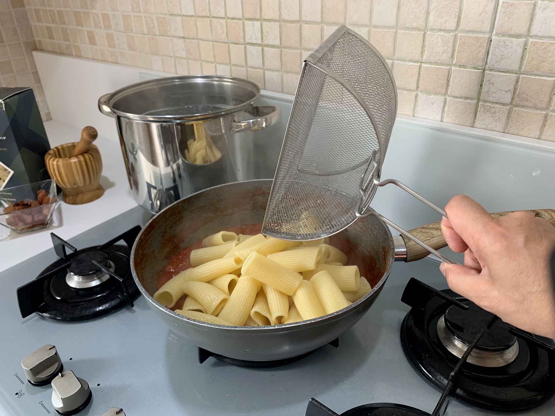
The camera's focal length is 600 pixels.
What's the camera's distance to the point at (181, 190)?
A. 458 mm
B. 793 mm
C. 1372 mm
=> B
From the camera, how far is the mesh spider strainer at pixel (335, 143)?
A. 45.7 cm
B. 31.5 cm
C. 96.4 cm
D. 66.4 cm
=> D
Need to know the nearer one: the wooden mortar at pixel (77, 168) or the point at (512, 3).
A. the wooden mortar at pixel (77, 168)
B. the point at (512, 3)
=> B
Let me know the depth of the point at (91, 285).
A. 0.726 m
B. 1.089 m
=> A
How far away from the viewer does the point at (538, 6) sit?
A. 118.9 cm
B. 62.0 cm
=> B
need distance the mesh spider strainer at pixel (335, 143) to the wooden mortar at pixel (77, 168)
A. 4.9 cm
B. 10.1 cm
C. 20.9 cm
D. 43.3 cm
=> D
